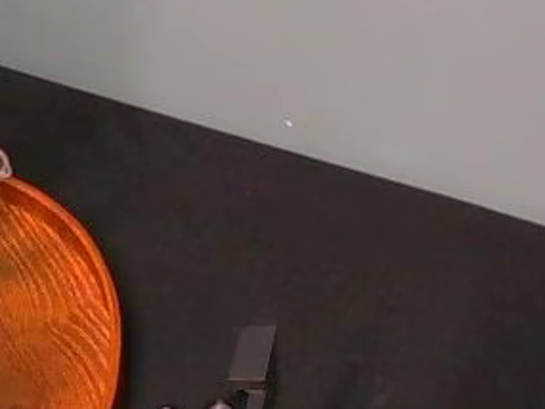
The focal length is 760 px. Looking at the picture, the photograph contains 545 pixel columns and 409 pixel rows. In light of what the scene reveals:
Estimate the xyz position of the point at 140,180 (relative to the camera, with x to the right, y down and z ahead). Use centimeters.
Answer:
(-7.5, -1.5, 46.1)

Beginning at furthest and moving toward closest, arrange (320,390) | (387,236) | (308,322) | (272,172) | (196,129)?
(196,129) → (272,172) → (387,236) → (308,322) → (320,390)

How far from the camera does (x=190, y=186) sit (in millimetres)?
457

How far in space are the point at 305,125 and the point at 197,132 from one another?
0.077 m

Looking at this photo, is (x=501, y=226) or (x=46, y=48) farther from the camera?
(x=46, y=48)

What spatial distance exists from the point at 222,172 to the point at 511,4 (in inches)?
7.87

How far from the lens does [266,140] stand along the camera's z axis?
1.621ft

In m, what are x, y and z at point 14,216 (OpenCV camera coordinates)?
(-0.133, 0.005, 0.425)

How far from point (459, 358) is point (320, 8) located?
0.209 meters

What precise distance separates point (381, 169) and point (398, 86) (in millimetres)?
58

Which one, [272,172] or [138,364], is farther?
[272,172]

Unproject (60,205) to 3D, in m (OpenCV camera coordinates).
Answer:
(-0.115, -0.001, 0.443)

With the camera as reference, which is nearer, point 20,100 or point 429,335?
point 429,335

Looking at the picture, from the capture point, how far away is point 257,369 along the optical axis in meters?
0.170

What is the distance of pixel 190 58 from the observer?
49.2cm

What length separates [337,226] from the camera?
1.389ft

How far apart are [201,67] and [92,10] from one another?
0.285 feet

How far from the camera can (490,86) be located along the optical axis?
1.301 feet

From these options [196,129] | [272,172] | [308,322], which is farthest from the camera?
[196,129]

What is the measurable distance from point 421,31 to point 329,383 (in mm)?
192

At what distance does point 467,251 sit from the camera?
403 mm

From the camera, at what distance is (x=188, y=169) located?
18.55 inches

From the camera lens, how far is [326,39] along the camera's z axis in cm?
43.3
